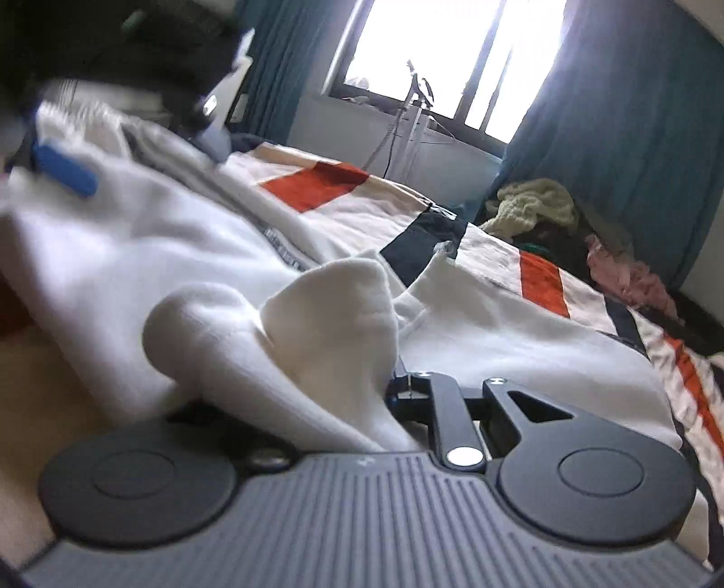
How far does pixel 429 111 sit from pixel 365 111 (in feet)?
1.22

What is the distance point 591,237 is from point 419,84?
102.4 centimetres

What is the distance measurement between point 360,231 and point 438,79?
1683mm

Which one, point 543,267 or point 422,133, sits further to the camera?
point 422,133

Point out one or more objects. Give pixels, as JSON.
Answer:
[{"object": "sweatpants", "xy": [326, 316]}]

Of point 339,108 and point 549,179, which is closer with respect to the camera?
point 549,179

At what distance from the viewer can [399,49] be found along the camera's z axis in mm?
1630

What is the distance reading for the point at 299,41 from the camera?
1.55m

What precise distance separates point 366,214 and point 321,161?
0.610 ft

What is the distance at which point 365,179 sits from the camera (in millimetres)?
608

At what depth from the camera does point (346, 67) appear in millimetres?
1711

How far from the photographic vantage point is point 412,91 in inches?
52.70

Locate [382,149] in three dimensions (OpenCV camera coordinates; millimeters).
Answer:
(63, -694, 1648)

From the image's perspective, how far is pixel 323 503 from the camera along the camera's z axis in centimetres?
4.6

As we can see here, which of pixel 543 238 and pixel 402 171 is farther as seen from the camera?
pixel 402 171

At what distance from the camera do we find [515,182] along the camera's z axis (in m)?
1.44

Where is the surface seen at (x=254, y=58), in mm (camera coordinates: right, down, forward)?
(-696, -1359, 1612)

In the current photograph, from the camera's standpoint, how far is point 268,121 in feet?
5.73
